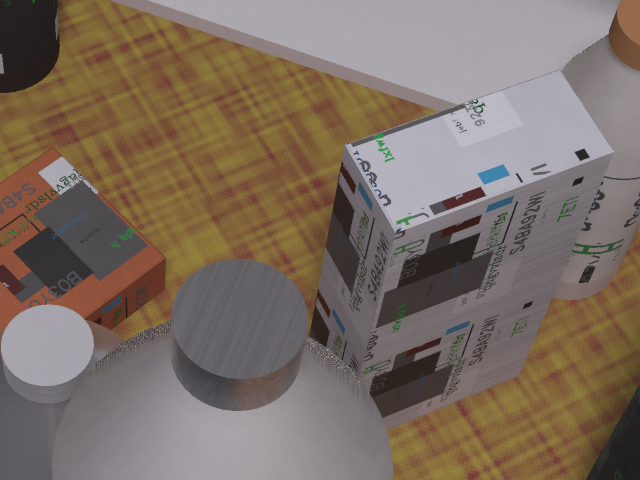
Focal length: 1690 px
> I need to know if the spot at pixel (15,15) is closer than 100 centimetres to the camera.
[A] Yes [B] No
[A] Yes
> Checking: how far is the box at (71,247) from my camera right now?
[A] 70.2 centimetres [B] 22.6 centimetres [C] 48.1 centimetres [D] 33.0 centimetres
[A] 70.2 centimetres
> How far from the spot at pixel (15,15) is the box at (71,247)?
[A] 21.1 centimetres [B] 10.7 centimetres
[B] 10.7 centimetres
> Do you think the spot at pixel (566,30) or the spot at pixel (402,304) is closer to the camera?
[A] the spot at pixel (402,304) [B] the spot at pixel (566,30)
[A] the spot at pixel (402,304)
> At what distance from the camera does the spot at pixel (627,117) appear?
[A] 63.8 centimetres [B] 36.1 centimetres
[A] 63.8 centimetres
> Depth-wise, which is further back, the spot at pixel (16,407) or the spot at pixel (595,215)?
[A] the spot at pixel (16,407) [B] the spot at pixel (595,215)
[B] the spot at pixel (595,215)
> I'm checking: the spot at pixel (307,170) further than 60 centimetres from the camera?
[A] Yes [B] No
[A] Yes
